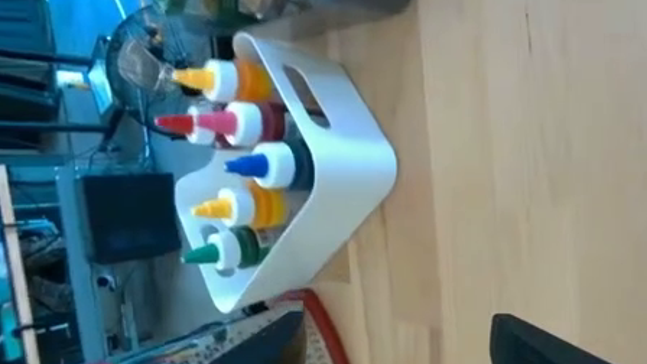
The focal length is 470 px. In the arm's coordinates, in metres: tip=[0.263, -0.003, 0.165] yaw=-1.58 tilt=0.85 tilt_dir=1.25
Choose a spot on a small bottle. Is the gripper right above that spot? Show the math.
Small bottle: at (278, 165)
Spot straight below the gripper: (640, 261)
Error right in the picture ≈ -0.166 m
Error up in the picture ≈ 0.050 m
Picture right, in the arm's axes = (cos(yaw), sin(yaw)) = (cos(-1.58), sin(-1.58)) = (-0.009, -1.000)
Picture up, in the arm's axes = (-sin(yaw), cos(yaw)) = (1.000, -0.009)
Move = error right × picture right + error up × picture up = -0.166 × (-0.009, -1.000) + 0.050 × (1.000, -0.009) = (0.051, 0.166) m
Goal = tip + move = (0.263, -0.003) + (0.051, 0.166) = (0.314, 0.163) m
Distance to move = √(0.051² + 0.166²) = 0.174 m
Lined up (within 0.02 m)? 0.174 ≥ 0.02, so no
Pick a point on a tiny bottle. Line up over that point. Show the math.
Tiny bottle: at (236, 249)
Spot straight below the gripper: (640, 261)
Error right in the picture ≈ -0.240 m
Error up in the picture ≈ -0.006 m (measured parallel to the ground, though from here the point appears above the landing spot)
Picture right, in the arm's axes = (cos(yaw), sin(yaw)) = (cos(-1.58), sin(-1.58)) = (-0.009, -1.000)
Picture up, in the arm's axes = (-sin(yaw), cos(yaw)) = (1.000, -0.009)
Move = error right × picture right + error up × picture up = -0.240 × (-0.009, -1.000) + (-0.006) × (1.000, -0.009) = (-0.004, 0.240) m
Goal = tip + move = (0.263, -0.003) + (-0.004, 0.240) = (0.259, 0.237) m
Distance to move = √((-0.004)² + 0.240²) = 0.240 m
Lined up before moving (within 0.02 m)? 0.240 ≥ 0.02, so no
